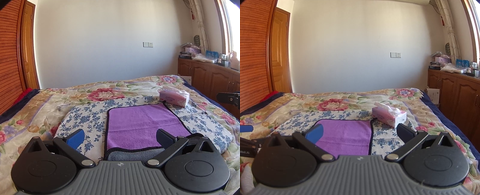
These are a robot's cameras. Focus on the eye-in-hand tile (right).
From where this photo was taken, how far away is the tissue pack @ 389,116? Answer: Approx. 0.47m.
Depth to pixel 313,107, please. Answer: Approx. 0.80m.
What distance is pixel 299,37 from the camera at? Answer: Approx. 1.60m.
